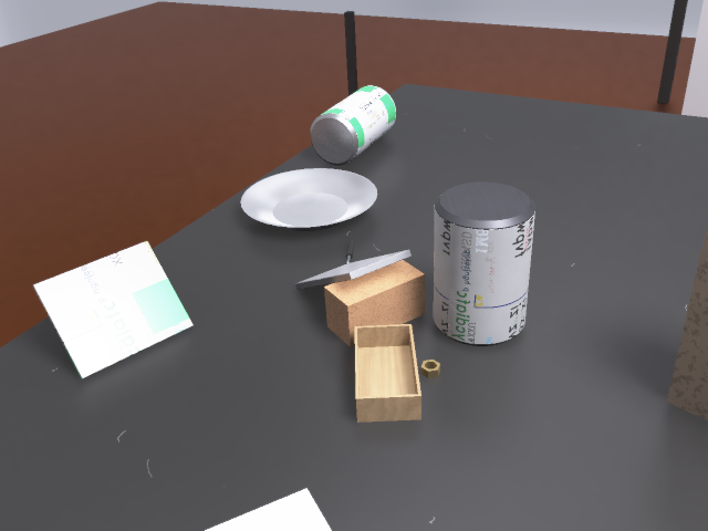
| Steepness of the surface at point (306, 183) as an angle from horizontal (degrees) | 29° |
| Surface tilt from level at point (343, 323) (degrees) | 90° |
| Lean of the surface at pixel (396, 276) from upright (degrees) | 90° |
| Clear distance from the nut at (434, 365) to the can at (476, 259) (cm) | 3.3cm |
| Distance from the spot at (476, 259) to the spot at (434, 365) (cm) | 8.6cm |
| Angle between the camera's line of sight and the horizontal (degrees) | 31° |
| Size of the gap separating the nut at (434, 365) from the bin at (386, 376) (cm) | 0.4cm |
